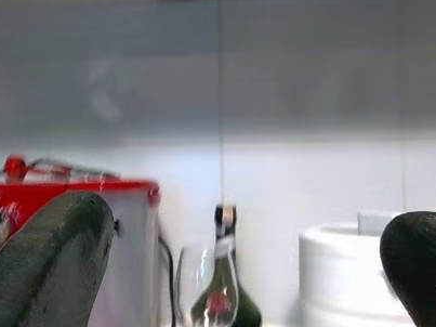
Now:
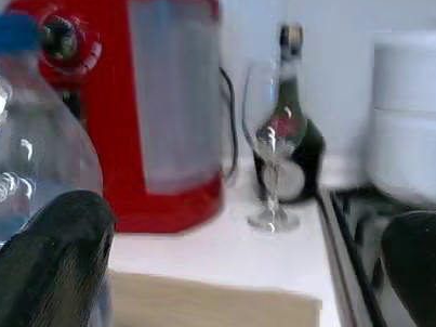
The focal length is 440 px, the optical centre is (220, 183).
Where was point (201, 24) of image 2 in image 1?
[137, 210]
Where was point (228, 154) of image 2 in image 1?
[167, 319]
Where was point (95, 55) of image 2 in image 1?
hidden
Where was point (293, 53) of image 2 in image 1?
[227, 232]
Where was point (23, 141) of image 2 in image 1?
out of view
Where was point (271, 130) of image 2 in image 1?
[205, 308]
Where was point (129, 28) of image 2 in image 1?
hidden
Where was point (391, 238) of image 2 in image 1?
on the gripper
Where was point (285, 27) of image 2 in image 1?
[219, 208]
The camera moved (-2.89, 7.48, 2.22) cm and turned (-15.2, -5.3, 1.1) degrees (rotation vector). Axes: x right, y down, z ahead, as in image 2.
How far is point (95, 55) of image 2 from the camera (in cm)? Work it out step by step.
In image 1: hidden, so can't triangulate
Depth by eye ~ 46.3 cm
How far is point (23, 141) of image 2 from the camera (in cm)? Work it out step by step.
In image 1: out of view, so can't triangulate
Depth by eye ~ 14.0 cm
